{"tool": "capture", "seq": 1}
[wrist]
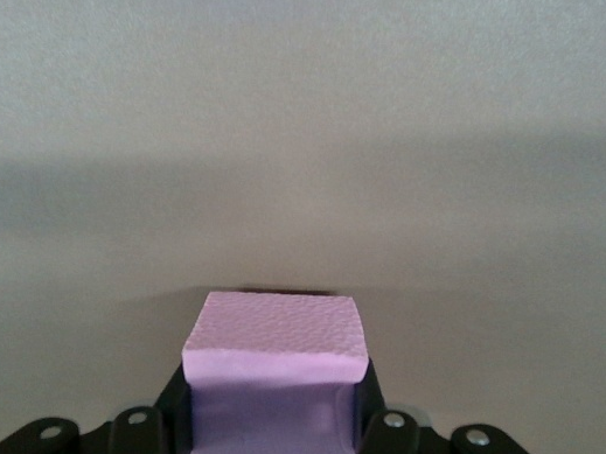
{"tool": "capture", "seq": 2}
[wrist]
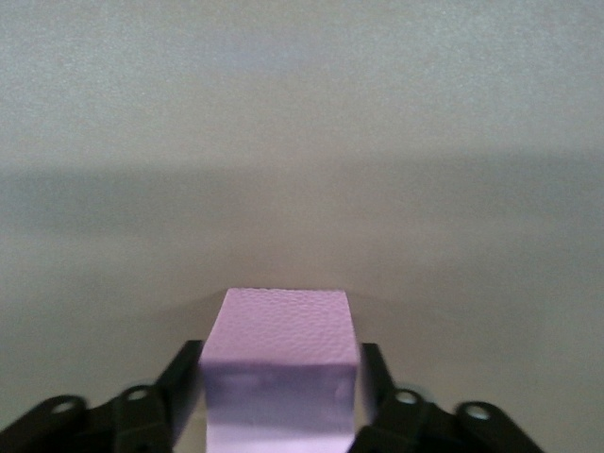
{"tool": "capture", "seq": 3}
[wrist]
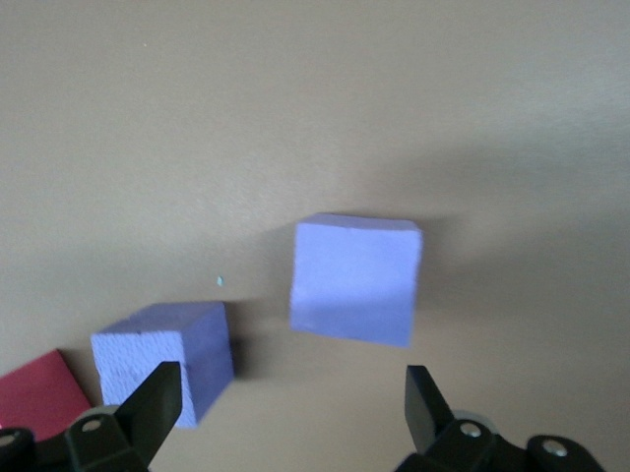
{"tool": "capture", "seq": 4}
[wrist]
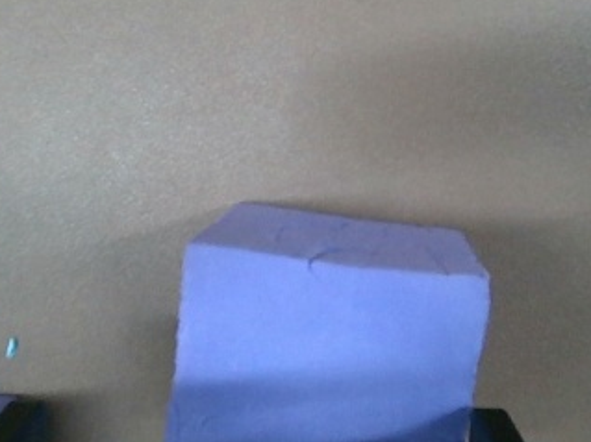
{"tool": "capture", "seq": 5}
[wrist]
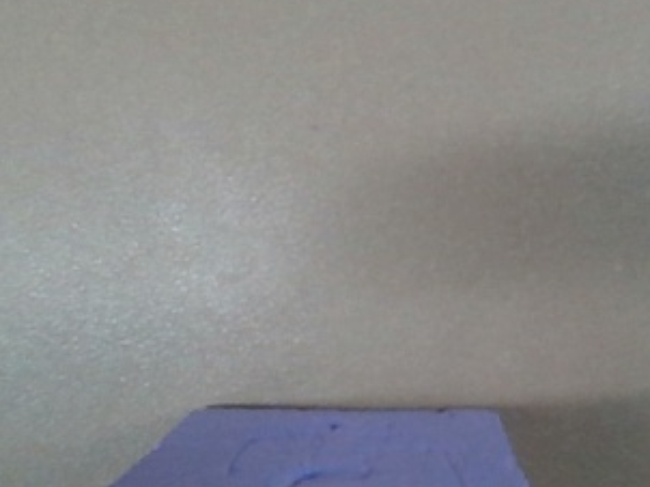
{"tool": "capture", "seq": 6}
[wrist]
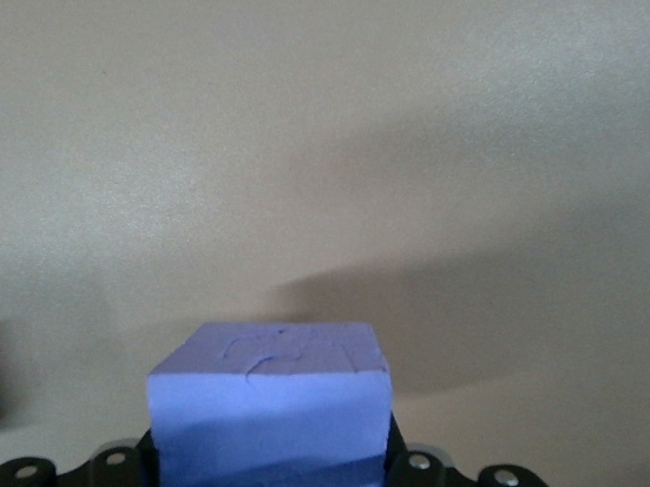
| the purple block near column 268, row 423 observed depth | 10.9 cm |
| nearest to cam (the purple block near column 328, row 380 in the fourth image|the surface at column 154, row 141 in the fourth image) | the purple block near column 328, row 380 in the fourth image |
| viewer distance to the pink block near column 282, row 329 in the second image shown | 14.8 cm |
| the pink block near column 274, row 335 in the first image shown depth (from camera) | 14.9 cm |
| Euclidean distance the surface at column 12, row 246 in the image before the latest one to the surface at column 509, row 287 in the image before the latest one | 10.5 cm |
